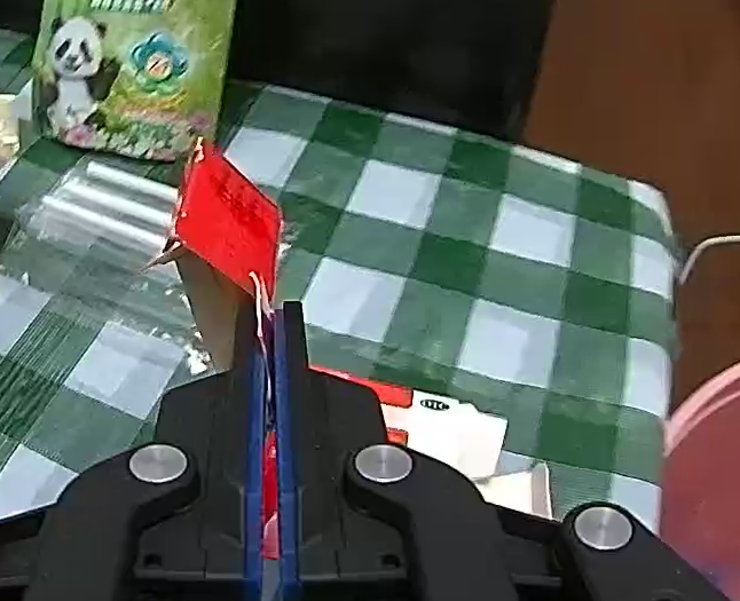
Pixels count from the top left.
the spot at pixel (241,327) depth estimate: 116 mm.
distance from the spot at pixel (9,471) to the spot at pixel (220,182): 132 mm.
estimated depth of the spot at pixel (88,105): 280 mm.
camera range to the spot at pixel (220,182): 136 mm.
distance the spot at pixel (88,105) to the spot at pixel (41,77): 31 mm.
